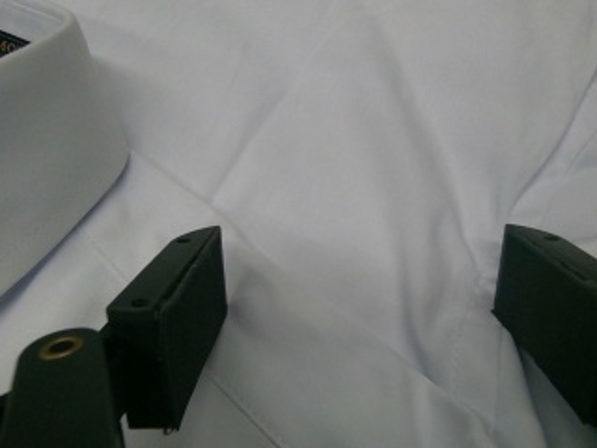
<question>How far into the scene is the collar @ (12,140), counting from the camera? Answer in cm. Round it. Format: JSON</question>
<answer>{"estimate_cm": 10}</answer>
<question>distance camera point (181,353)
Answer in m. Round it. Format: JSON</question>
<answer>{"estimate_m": 0.07}</answer>
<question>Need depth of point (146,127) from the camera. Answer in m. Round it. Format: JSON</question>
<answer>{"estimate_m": 0.15}</answer>
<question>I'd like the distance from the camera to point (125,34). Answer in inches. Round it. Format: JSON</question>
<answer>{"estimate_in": 7}</answer>
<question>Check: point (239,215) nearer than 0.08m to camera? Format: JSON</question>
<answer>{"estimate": false}</answer>
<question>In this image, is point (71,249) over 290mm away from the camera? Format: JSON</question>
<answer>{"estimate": false}</answer>
